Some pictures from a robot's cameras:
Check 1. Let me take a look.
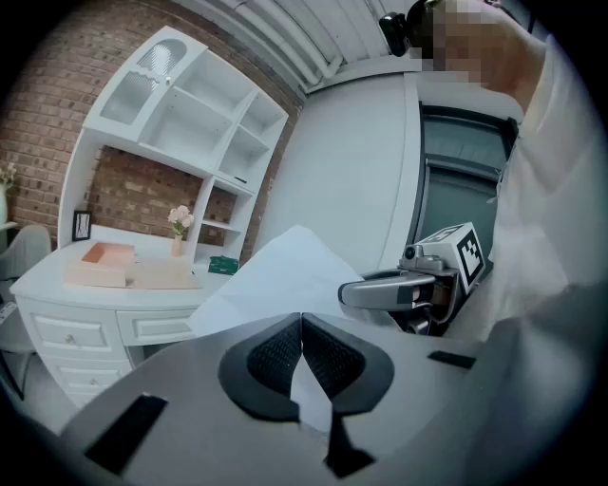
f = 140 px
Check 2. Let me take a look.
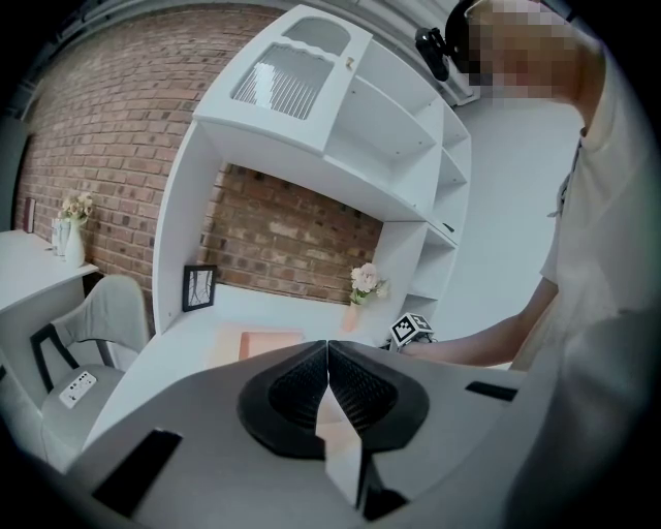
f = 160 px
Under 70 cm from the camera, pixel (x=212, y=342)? Yes
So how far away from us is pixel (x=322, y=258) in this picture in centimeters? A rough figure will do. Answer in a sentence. It's roughly 72 cm from the lens.
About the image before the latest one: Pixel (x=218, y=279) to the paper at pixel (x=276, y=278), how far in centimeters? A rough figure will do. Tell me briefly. roughly 67 cm
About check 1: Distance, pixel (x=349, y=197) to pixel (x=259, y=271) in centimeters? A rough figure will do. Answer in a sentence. That's roughly 87 cm.
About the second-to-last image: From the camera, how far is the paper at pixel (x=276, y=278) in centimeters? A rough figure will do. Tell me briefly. Roughly 15 cm from the viewpoint.
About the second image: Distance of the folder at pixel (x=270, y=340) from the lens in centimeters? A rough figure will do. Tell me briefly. 42 cm from the camera.
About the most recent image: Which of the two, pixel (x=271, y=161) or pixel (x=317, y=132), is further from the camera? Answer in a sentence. I think pixel (x=271, y=161).
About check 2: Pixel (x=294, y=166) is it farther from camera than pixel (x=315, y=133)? Yes
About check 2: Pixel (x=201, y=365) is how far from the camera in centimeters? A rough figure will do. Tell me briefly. Estimated at 26 cm.
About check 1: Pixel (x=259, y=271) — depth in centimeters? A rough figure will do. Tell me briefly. Looks like 15 cm.
